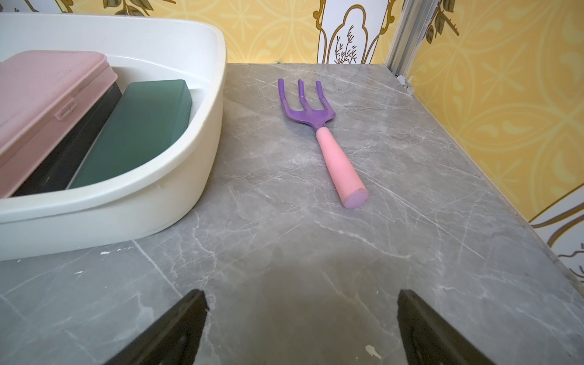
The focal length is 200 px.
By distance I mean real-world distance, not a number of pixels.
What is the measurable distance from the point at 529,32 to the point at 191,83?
1.454 ft

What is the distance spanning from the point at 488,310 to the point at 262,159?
0.776ft

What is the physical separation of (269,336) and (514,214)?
0.877 feet

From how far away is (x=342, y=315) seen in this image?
150mm

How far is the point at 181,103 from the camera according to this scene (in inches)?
9.81

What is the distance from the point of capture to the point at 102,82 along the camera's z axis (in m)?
0.24

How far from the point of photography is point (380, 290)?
16.3 cm

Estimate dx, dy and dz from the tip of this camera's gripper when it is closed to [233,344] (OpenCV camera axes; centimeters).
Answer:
(-4.2, 4.9, 4.0)

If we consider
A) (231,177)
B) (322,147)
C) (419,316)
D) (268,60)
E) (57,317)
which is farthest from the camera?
(268,60)

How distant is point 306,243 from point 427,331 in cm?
11.3

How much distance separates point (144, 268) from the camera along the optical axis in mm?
159

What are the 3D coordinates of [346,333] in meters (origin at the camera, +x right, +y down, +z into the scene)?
(0.035, 0.098, 0.144)

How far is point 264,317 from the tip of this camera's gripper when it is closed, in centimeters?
6.8

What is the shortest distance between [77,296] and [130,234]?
0.169 feet

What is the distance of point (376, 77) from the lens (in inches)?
15.48

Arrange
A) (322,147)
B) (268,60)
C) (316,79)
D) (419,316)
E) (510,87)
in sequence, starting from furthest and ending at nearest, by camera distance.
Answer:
(268,60)
(316,79)
(510,87)
(322,147)
(419,316)

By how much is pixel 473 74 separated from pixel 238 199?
39.1 cm

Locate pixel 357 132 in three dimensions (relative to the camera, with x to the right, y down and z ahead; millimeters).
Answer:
(85, -65, 283)

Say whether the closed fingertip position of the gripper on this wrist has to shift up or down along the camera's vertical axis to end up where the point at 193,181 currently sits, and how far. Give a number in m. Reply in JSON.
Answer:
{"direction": "up", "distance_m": 0.052}

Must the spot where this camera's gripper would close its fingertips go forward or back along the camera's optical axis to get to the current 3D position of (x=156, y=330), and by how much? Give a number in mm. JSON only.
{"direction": "back", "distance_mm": 24}

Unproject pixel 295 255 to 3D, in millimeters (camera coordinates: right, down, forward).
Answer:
(0, 57, 174)

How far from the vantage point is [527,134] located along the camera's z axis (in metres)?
0.26

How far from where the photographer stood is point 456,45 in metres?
0.34

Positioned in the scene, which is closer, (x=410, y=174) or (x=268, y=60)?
(x=410, y=174)

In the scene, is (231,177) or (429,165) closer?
(231,177)

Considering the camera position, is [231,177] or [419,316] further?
[231,177]

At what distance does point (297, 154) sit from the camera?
0.816 feet
